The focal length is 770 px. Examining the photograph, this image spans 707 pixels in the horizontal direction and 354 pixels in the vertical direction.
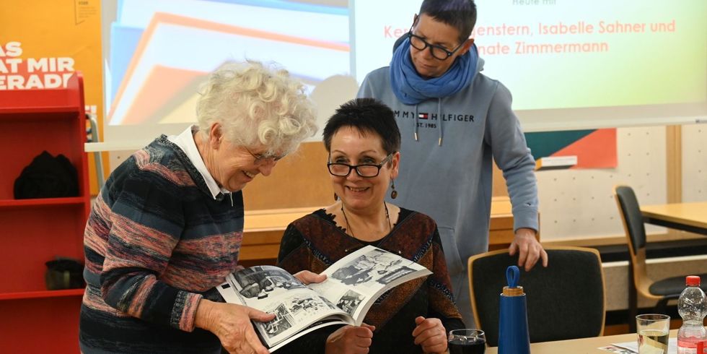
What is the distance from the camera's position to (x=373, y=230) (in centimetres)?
216

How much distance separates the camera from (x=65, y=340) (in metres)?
3.93

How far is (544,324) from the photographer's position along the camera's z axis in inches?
98.0

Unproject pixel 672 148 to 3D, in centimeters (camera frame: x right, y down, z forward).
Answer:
(214, -19, 518)

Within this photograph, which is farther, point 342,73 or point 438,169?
point 342,73

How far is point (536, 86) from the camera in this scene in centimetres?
374

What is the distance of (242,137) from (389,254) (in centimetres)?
50

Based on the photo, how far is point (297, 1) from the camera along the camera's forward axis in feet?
11.5

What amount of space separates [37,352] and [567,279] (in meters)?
2.74

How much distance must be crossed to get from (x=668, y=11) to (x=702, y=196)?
1913 millimetres

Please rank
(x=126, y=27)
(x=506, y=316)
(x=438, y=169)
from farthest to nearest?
1. (x=126, y=27)
2. (x=438, y=169)
3. (x=506, y=316)

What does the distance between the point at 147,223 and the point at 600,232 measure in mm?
4219

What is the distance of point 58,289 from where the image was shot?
12.3 feet

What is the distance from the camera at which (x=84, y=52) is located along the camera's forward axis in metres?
4.52

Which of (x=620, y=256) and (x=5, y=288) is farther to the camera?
(x=620, y=256)

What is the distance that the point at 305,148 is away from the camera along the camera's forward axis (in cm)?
434

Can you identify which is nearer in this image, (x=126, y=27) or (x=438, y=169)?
(x=438, y=169)

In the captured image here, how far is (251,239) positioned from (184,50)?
92 cm

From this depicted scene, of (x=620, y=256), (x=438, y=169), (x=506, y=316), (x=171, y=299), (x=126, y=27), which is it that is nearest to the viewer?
(x=171, y=299)

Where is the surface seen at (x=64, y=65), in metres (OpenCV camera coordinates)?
(-1.69, -0.65, 4.51)

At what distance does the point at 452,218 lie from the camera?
2.53 metres

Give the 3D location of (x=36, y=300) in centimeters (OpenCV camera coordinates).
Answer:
(-160, 62, 389)

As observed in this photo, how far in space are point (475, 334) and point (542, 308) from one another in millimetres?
820
